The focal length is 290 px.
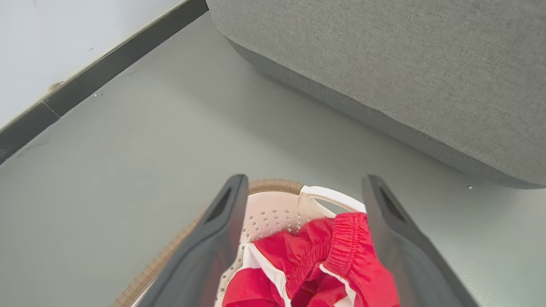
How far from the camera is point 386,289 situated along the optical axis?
0.680ft

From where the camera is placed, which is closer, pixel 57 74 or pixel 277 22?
pixel 277 22

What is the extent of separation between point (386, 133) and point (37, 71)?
0.593 meters

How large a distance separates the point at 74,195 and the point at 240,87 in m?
0.324

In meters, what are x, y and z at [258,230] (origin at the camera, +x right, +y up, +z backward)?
(-0.015, -0.085, -0.329)

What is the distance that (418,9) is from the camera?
0.774ft

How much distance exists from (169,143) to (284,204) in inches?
11.95

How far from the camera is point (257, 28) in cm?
40.1

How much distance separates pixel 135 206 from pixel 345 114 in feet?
1.201

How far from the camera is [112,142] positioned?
1.758 ft

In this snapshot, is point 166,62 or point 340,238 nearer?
point 340,238

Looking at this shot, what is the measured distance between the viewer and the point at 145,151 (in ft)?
1.698

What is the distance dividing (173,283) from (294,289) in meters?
0.238

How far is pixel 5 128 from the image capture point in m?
0.527

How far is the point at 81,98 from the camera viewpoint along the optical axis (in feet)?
1.950

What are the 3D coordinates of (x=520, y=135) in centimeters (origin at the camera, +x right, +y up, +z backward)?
(24.6, 1.7, -25.3)

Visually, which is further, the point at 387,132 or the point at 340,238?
the point at 387,132

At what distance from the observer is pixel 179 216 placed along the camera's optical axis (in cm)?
45.0

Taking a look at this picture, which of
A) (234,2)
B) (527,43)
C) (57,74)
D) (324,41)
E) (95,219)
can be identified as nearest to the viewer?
(527,43)

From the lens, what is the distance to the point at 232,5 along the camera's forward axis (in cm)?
40.3

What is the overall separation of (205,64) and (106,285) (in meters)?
0.416

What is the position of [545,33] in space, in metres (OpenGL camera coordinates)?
(0.206, 0.091, -0.184)

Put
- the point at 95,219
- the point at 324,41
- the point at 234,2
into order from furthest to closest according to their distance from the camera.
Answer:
the point at 95,219 → the point at 234,2 → the point at 324,41
